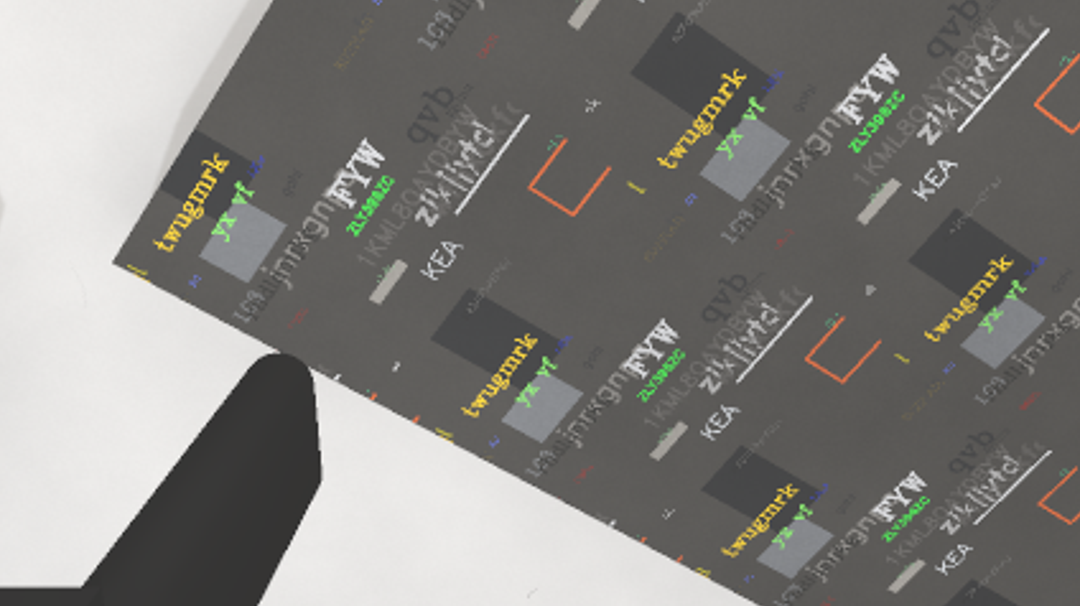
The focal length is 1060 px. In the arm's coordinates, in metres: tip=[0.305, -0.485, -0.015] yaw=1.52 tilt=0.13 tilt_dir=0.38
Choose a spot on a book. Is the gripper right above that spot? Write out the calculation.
Book: pixel (760, 148)
Spot straight below the gripper: (673, 166)
Offset right in the image: about 0.016 m
Offset up in the image: about 0.004 m
Image right, in the arm's axes = (cos(yaw), sin(yaw)) = (cos(1.52), sin(1.52)) = (0.051, 0.999)
Image up, in the arm's axes = (-sin(yaw), cos(yaw)) = (-0.999, 0.051)
Move = offset right * image right + offset up * image up = 0.016 * (0.051, 0.999) + 0.004 * (-0.999, 0.051) = (-0.003, 0.016) m
Target = tip + move = (0.305, -0.485) + (-0.003, 0.016) = (0.302, -0.469) m
Distance to move = sqrt((-0.003)^2 + 0.016^2) = 0.016 m
Lined up (within 0.02 m)? 0.016 < 0.02, so yes
